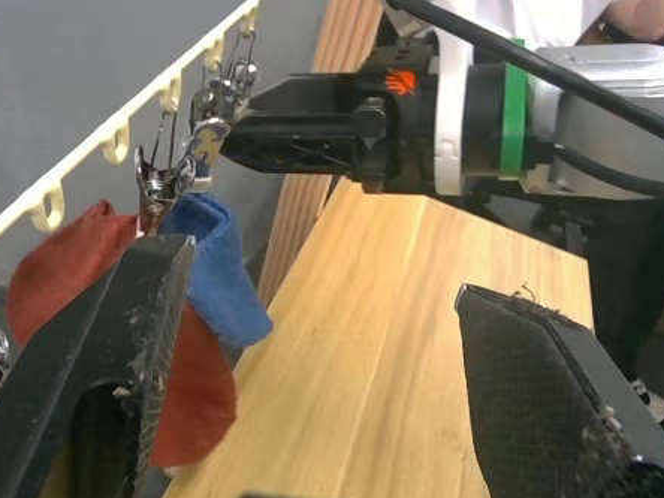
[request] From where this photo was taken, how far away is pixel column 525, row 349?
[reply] That's 8.4 cm.
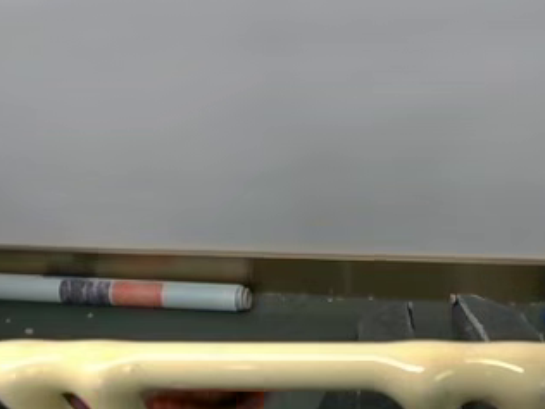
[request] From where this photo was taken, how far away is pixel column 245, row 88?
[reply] That's 85.2 cm.
